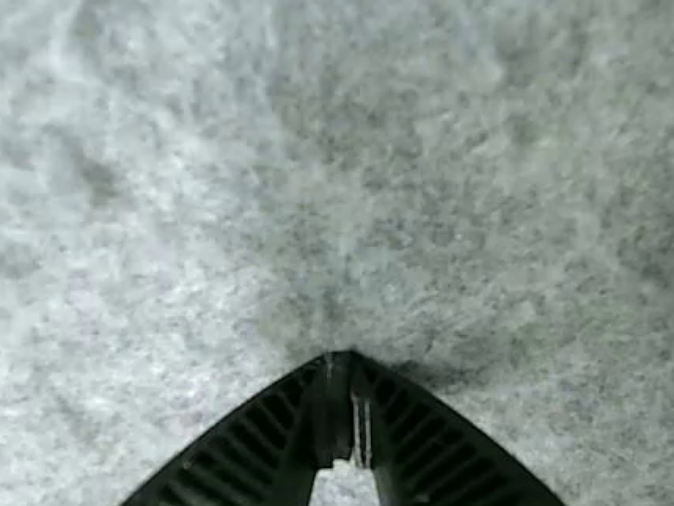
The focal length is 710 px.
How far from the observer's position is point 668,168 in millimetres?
116

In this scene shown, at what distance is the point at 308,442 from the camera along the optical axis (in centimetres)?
11.8

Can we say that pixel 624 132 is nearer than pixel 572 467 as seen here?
Yes

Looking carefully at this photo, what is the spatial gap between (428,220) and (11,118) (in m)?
0.069

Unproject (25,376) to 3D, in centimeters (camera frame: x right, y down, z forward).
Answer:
(-6.1, 2.4, 14.5)

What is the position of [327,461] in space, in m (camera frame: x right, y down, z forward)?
(-0.002, 0.036, 0.123)

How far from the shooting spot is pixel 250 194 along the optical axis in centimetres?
12.1

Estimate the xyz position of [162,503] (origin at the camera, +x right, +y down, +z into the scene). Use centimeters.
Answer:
(-2.2, 3.2, 9.2)

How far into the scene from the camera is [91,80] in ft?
0.367

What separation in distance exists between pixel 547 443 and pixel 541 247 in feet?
0.158

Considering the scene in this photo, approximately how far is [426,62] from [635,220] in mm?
46

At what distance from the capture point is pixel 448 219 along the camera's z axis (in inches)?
4.82

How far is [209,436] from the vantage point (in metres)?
0.107

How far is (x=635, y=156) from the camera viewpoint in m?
0.115

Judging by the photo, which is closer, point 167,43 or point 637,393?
point 167,43

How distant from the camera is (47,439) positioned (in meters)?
0.155

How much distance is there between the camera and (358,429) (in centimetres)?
12.5

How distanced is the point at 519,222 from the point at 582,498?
2.82 inches

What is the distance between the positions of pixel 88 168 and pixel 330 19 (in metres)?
0.047

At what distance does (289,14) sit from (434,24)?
0.021 m

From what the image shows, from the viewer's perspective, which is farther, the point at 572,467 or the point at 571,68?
the point at 572,467
